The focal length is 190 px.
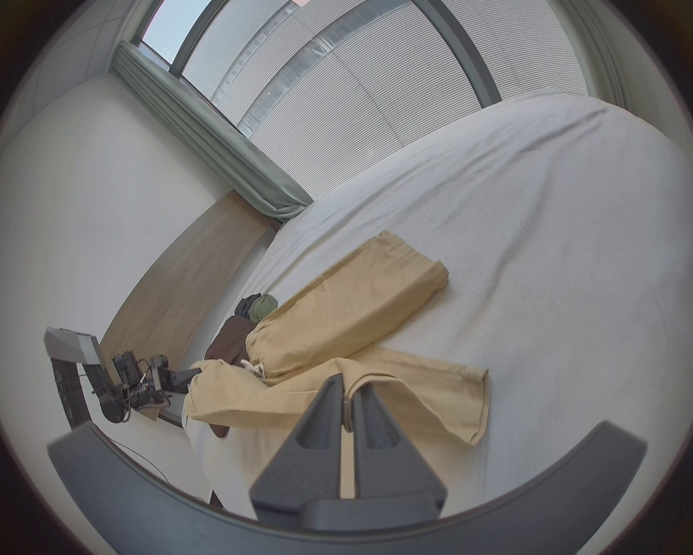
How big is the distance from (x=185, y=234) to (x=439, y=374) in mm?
1285

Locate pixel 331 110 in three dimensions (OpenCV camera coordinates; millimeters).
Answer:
(-85, -997, 877)

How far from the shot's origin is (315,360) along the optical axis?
11.33 inches

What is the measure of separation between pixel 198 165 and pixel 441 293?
5.536ft

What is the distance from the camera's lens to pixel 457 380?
0.528 feet

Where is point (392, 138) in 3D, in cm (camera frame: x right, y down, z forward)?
(28.1, -84.3, 95.4)

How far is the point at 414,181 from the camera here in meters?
0.497

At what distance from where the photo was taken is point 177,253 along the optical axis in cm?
80.0

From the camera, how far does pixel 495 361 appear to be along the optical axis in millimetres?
148

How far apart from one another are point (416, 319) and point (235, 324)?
575mm

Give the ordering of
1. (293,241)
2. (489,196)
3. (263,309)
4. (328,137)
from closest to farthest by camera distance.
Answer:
(489,196)
(263,309)
(293,241)
(328,137)

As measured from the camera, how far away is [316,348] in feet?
0.936

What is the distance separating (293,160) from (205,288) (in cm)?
99.9

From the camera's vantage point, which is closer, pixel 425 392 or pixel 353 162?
pixel 425 392

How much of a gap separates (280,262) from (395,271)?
635mm

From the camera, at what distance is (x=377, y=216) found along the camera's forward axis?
49.5cm

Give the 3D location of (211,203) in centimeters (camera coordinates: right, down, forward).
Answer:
(-94.0, -52.0, 108.0)

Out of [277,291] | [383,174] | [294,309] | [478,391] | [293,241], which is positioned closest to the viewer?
[478,391]

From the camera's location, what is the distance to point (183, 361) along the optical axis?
695 mm

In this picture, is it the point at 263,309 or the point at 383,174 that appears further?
the point at 383,174

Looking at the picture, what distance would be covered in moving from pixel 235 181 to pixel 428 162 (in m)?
1.231

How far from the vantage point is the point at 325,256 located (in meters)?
0.545
